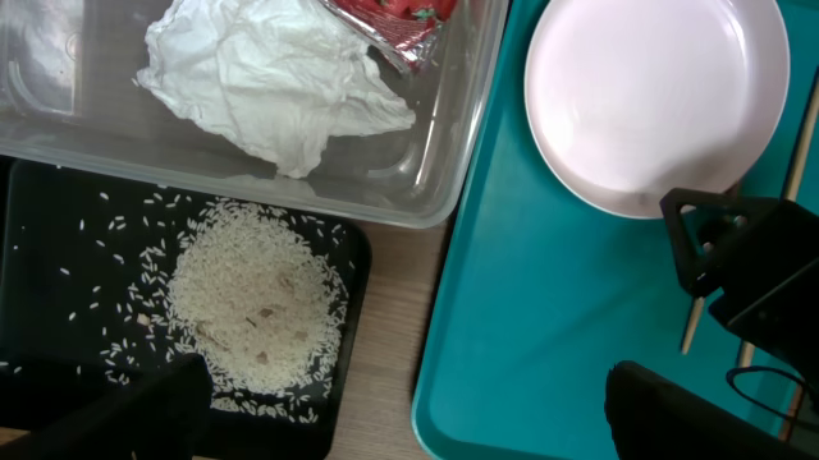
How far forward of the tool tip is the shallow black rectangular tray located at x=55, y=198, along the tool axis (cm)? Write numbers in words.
Twenty centimetres.
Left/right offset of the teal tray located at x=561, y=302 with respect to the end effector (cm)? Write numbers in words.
Right twelve centimetres.
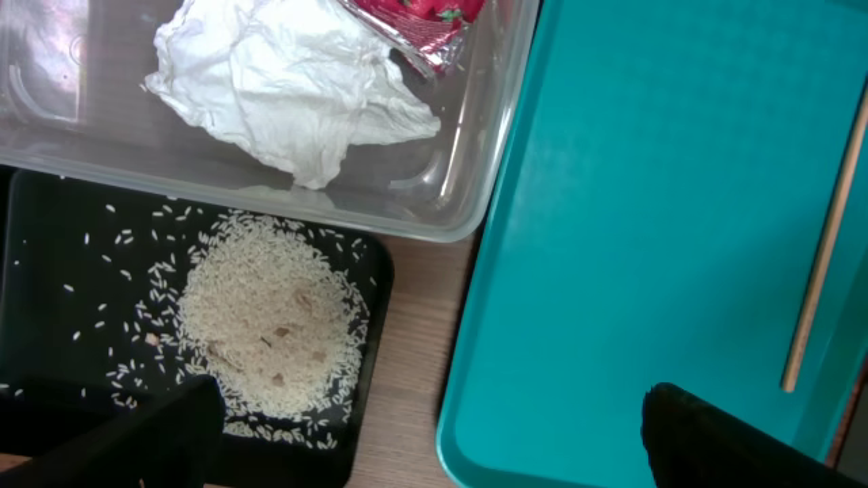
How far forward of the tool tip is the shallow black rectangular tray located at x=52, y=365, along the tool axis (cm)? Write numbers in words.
Seventeen centimetres.
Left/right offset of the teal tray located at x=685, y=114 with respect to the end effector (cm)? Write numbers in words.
Right eighteen centimetres.
